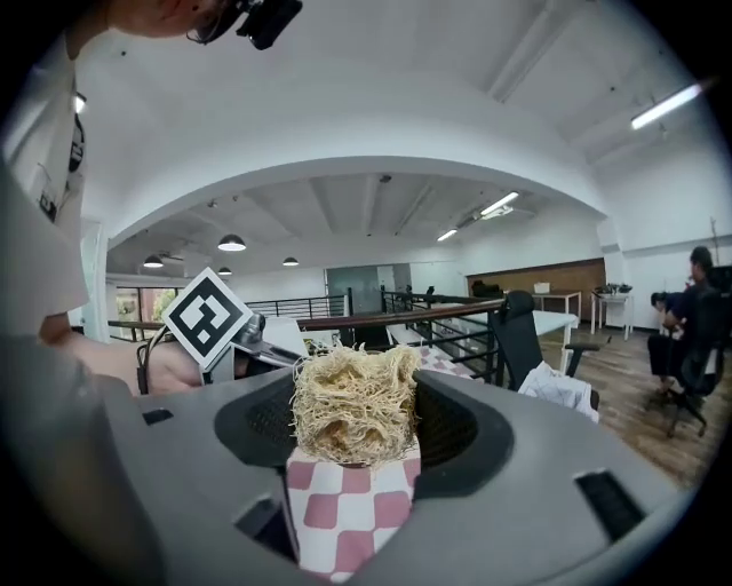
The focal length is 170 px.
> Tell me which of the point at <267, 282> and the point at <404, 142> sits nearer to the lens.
point at <404, 142>
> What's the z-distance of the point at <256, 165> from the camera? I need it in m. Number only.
1.07
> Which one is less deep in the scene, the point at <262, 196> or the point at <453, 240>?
point at <262, 196>
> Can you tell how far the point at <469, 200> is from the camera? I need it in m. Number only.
4.02
